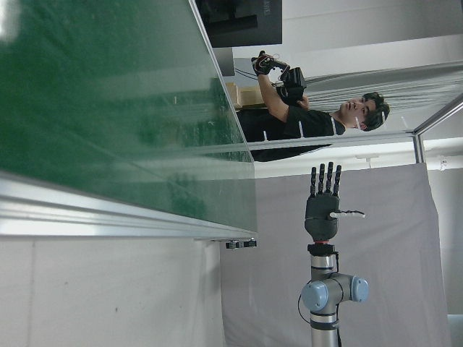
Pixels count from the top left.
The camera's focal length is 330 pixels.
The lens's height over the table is 9 cm.
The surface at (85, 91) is 0 cm above the table.
